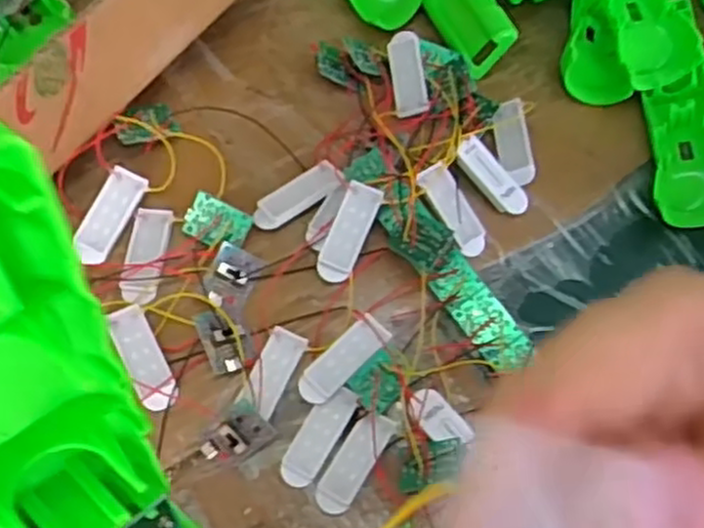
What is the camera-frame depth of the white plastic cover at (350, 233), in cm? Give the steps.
Edges: (368, 185), (326, 282)
Actual span across the view ≈ 6.0 cm
Apparent span = √((368 − 326)² + (282 − 185)²) = 106 px
Focal length ≈ 740 px
Distance from the camera = focal length × actual span / apparent span = 740 × 6.0 / 106 = 41.9 cm
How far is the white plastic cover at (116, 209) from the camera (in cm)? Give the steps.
Edges: (134, 173), (82, 263)
Actual span across the view ≈ 5.9 cm
Apparent span = √((134 − 82)² + (263 − 173)²) = 104 px
Distance from the camera = focal length × actual span / apparent span = 740 × 5.9 / 104 = 42.0 cm
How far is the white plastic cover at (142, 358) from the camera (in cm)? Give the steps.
Edges: (121, 308), (167, 409)
Actual span across the view ≈ 5.9 cm
Apparent span = √((167 − 121)² + (409 − 308)²) = 111 px
Distance from the camera = focal length × actual span / apparent span = 740 × 5.9 / 111 = 39.3 cm
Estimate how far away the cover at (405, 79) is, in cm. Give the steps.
Edges: (401, 31), (414, 116)
Actual span across the view ≈ 5.5 cm
Apparent span = √((414 − 401)² + (116 − 31)²) = 86 px
Distance from the camera = focal length × actual span / apparent span = 740 × 5.5 / 86 = 47.3 cm
